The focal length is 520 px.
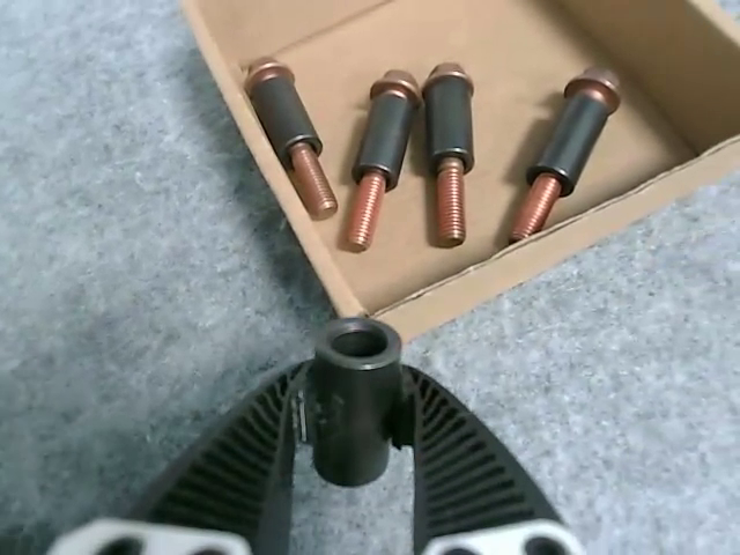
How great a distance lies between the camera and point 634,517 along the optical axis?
5.66 inches

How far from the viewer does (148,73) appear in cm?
23.6

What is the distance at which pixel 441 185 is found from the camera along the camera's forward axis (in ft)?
0.597

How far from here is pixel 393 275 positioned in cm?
17.9

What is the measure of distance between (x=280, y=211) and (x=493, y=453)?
132mm

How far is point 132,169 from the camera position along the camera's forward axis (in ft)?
0.701

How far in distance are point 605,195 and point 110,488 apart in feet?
0.615

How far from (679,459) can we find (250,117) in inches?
6.44

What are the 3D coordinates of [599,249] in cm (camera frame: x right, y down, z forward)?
(7.3, -1.0, 17.7)

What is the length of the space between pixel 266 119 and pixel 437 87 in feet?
0.213

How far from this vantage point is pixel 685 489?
0.476ft

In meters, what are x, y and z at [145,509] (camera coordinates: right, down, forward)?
(-0.035, 0.033, 0.076)

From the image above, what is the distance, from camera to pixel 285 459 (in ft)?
0.322

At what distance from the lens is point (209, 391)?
171mm

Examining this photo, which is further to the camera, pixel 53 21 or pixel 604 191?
pixel 53 21

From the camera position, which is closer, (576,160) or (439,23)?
(576,160)
